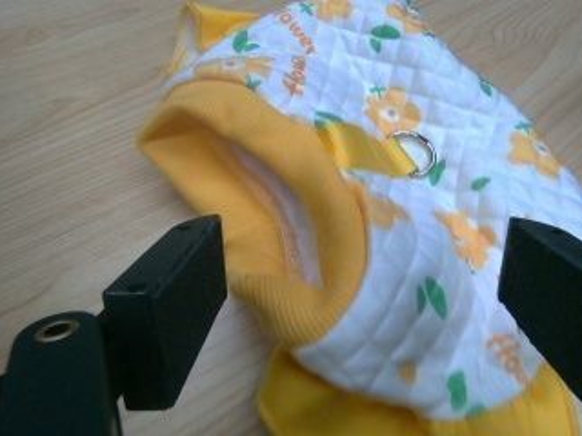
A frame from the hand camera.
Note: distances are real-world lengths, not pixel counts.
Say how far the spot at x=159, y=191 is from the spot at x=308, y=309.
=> 9.9 centimeters
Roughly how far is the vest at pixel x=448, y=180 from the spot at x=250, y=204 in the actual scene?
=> 8.6 centimeters
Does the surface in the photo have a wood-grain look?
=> Yes
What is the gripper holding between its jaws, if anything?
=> Nothing
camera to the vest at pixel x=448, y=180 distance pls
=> 16.7 centimeters
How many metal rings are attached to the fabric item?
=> One
